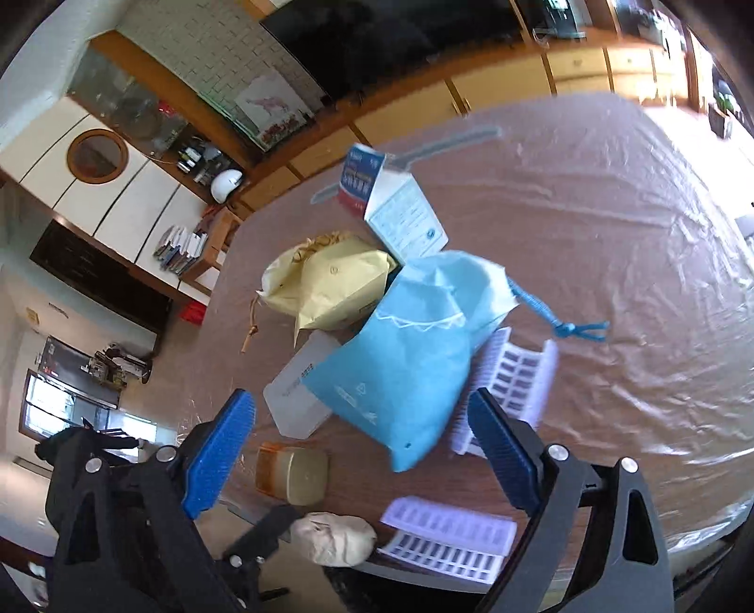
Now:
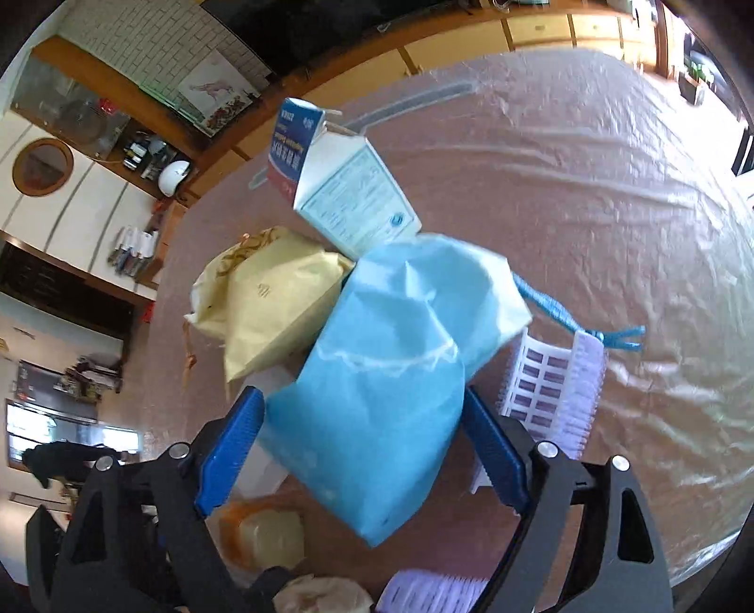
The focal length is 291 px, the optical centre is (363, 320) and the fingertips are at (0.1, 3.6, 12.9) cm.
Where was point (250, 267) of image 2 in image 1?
[322, 256]
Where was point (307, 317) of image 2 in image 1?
[359, 295]
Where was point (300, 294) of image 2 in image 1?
[358, 276]
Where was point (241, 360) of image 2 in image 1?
[311, 315]
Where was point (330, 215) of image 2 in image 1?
[386, 226]
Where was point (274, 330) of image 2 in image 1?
[339, 298]
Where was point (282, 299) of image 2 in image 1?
[346, 278]
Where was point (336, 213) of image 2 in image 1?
[390, 225]
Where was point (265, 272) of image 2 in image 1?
[334, 259]
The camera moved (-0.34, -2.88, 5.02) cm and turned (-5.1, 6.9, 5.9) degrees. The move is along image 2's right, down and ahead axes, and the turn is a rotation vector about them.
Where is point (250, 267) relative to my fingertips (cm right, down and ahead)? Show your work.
Same point in image 1: (322, 256)
Lens distortion: too large to triangulate
Estimated depth ≈ 13.0 cm
Right of the camera ≈ -5.4 cm
Down from the camera ≈ -2.5 cm
Offset = (right, down, depth) - fingertips = (-5.4, -2.5, 13.0) - (0.1, 3.6, 12.9) = (-5.5, -6.1, 0.1) cm
If I closed now, would that point be between the fingertips? no
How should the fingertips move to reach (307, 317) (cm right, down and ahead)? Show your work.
Same point in image 1: (359, 295)
Lens distortion: small
Corrected for the turn = (359, 295) rotated by (5.1, -6.9, -5.9) degrees = (320, 271)
Shift in y = 271 - 317 = -46 px
Pixels from centre = 271 - 320 = -49 px
Depth = (focal length × move down - pixels from centre × move ahead) / shift = (291 × (-2.88) - (-49) × 5.02) / (-46) = (-838.08 - (-245.98)) / (-46) = -592.1 / (-46) = 12.9 cm
Right of the camera = (x - centre x) × depth / focal length = (307 - 363) × 12.9 / 291 = -2.5 cm
Down from the camera = (y - centre y) × depth / focal length = (317 - 320) × 12.9 / 291 = -0.1 cm
Offset = (right, down, depth) - fingertips = (-2.5, -0.1, 12.9) - (0.1, 3.6, 12.9) = (-2.6, -3.7, 0.0) cm
If I closed now, would that point be between the fingertips? no
